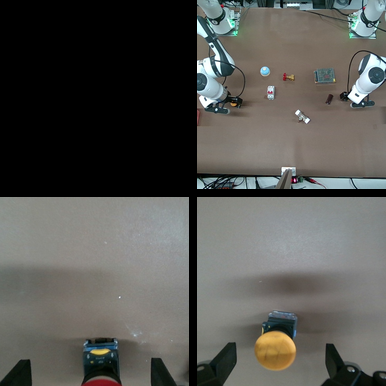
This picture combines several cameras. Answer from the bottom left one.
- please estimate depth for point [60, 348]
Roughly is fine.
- 8 inches
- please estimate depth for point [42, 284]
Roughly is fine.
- 7 inches
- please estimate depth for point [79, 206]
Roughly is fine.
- 7 inches
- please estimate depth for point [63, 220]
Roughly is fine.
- 7 inches
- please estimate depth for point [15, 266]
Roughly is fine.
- 7 inches
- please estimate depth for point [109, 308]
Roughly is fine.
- 7 inches
